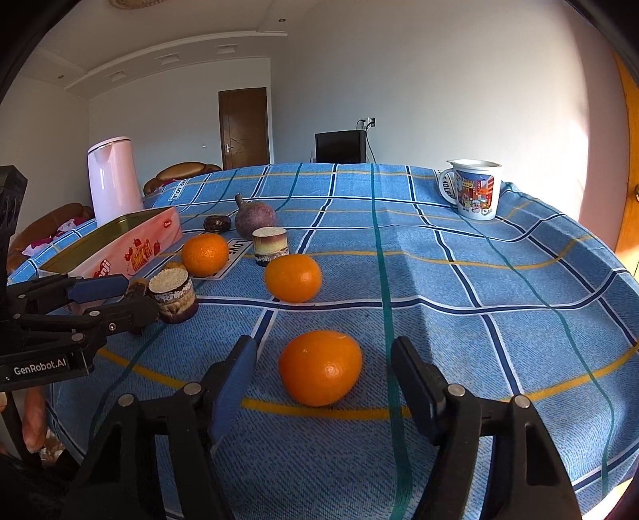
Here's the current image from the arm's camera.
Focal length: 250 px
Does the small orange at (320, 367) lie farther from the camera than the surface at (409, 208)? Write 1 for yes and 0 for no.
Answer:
0
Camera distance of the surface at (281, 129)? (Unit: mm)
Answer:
It's roughly 3432 mm from the lens.
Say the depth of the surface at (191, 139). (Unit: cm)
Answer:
Its depth is about 329.4 cm.
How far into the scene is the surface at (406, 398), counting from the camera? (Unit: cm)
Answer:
Roughly 8.4 cm.
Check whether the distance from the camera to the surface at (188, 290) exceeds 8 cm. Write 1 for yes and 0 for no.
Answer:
1
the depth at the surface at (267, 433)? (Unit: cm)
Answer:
The depth is 8.9 cm.
